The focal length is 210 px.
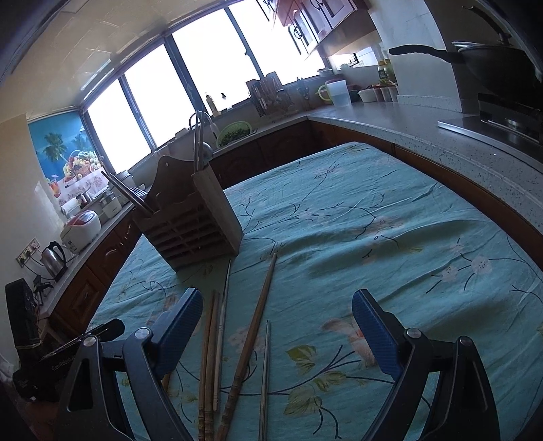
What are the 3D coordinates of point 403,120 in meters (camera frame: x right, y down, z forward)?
(0.341, -0.301, 0.424)

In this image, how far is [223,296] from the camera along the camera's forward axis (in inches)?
10.04

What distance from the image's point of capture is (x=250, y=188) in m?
0.530

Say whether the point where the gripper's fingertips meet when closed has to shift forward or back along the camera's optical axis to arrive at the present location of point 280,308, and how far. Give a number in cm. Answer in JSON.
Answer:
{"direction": "forward", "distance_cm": 8.0}

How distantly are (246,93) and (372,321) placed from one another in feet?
6.804

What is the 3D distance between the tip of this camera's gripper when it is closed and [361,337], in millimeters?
89

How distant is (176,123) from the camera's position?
1.736 metres

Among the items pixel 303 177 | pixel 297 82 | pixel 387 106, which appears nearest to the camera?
pixel 303 177

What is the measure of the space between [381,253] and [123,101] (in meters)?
2.615

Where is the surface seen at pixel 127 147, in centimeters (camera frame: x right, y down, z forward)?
(-166.6, -95.8, 176.6)

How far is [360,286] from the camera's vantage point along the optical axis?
0.622 ft

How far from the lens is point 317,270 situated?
0.756ft

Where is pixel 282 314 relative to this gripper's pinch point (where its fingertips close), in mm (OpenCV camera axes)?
(6, 47, 73)

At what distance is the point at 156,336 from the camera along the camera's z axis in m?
0.066

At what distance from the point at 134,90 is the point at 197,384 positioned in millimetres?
2539

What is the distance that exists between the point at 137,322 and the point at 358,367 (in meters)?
0.332

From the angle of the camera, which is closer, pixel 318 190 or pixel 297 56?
pixel 318 190

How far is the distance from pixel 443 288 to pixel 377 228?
0.390ft

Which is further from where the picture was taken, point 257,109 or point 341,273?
point 257,109

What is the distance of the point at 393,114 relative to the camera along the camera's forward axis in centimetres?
50.4

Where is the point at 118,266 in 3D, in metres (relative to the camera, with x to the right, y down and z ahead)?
(-1.010, 0.220, 1.056)

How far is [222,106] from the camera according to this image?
161.7 cm

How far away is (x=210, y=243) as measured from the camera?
0.313 m

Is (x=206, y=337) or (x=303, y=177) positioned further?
(x=303, y=177)

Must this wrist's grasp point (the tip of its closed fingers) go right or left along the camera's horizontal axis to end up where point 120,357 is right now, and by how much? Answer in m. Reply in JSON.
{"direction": "left", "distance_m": 0.059}

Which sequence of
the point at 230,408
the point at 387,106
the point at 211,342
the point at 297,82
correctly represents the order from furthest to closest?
1. the point at 297,82
2. the point at 387,106
3. the point at 211,342
4. the point at 230,408

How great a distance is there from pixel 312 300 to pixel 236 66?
2113 mm
